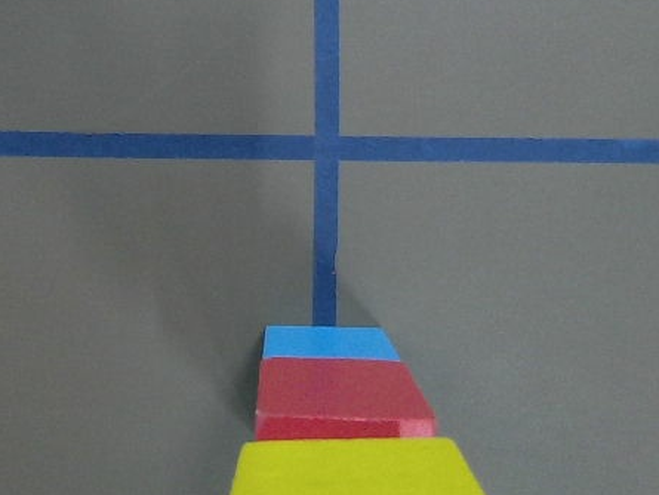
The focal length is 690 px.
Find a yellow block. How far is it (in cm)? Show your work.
Location: (336, 486)
Opposite edges: (233, 486), (479, 486)
Apparent span = 479 - 233 = 246 px
True span ≈ 5.3 cm
Distance = focal length × true span / apparent span = 690 × 5.3 / 246 = 14.9 cm
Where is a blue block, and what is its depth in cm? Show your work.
Location: (286, 341)
Opposite edges: (265, 341), (391, 344)
Apparent span = √((391 - 265)² + (344 - 341)²) = 126 px
True span ≈ 4.8 cm
Distance = focal length × true span / apparent span = 690 × 4.8 / 126 = 26.3 cm
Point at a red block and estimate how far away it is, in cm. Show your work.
Location: (323, 397)
Opposite edges: (258, 398), (424, 398)
Apparent span = 424 - 258 = 166 px
True span ≈ 5.0 cm
Distance = focal length × true span / apparent span = 690 × 5.0 / 166 = 20.8 cm
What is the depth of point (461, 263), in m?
0.284
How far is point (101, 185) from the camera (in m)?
0.277
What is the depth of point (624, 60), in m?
0.281
